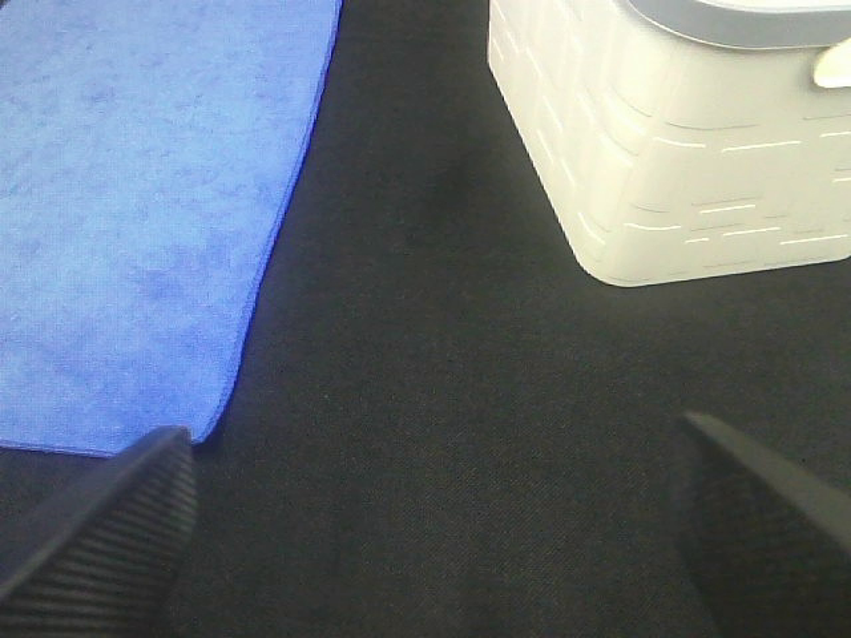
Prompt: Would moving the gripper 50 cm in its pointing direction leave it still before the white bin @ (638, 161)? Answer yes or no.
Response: No.

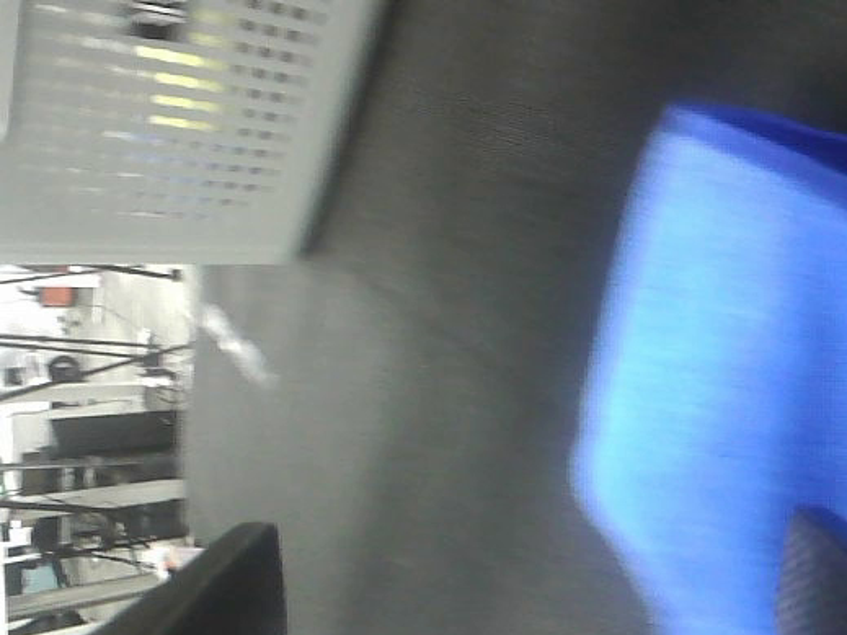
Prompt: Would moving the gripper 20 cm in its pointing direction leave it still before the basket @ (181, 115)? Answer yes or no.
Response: Yes.

